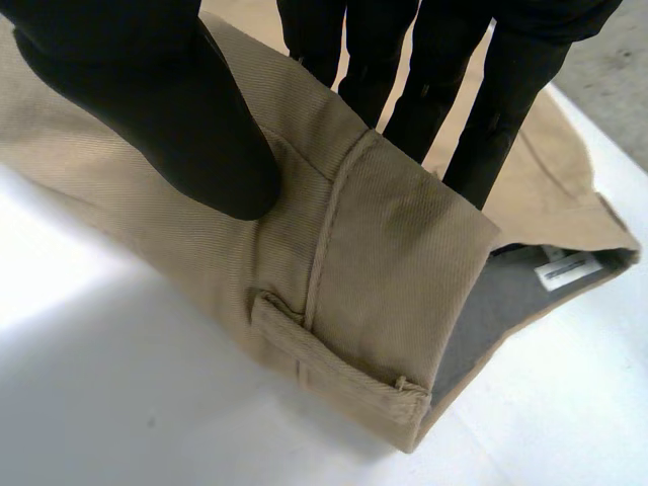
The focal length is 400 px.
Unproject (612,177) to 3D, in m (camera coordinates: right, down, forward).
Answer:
(0.335, -0.071, 0.453)

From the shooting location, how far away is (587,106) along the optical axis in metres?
0.553

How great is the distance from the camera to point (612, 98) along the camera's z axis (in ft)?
1.745

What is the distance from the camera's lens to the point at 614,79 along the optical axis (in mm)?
523

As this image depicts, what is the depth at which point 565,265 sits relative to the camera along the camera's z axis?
279 mm

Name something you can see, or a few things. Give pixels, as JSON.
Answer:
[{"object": "waistband", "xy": [385, 274]}]

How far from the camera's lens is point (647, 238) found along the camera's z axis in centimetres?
38.6

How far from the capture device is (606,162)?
0.480 m

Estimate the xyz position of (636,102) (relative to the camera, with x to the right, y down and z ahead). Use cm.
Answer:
(41.3, -17.9, 51.6)

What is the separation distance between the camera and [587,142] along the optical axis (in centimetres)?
49.4

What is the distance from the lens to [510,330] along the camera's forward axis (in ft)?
0.740
